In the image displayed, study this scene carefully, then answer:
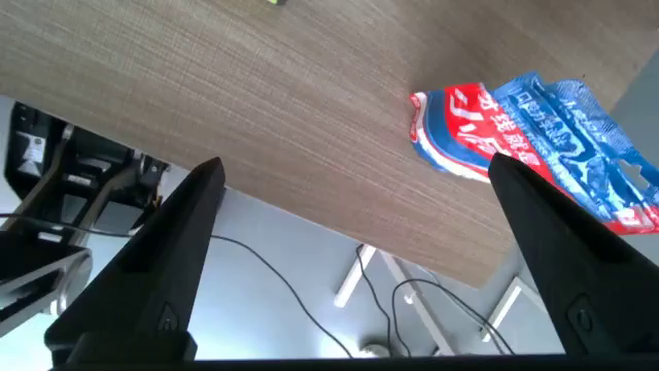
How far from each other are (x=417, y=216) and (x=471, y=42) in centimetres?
18.3

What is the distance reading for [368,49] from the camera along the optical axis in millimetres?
298

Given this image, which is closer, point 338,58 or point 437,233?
point 338,58

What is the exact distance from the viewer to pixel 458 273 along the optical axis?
42.2cm

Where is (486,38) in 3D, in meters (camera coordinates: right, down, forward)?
(0.148, -0.137, 0.316)

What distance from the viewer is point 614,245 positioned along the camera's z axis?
7.9 cm

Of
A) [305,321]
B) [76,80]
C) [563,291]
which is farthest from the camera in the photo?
[305,321]

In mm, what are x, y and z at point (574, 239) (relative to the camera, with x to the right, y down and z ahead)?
(60, 14, 82)

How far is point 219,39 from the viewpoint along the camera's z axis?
270 mm

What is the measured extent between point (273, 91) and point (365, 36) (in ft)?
0.306

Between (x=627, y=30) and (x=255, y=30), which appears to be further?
(x=627, y=30)

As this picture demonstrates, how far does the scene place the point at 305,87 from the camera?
0.976 ft

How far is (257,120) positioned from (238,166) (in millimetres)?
47

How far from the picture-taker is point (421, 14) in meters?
0.297

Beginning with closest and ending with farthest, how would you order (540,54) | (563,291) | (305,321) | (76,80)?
(563,291) < (76,80) < (540,54) < (305,321)

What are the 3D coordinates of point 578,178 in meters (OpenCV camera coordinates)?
(0.151, -0.003, 0.203)

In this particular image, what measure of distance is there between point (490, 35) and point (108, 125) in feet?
1.146

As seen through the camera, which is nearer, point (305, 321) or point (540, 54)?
point (540, 54)

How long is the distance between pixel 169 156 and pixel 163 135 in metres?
0.019

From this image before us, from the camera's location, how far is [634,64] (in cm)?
36.0

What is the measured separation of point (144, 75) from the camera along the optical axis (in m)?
0.268

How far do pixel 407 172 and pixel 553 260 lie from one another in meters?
0.263

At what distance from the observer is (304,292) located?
1282 millimetres
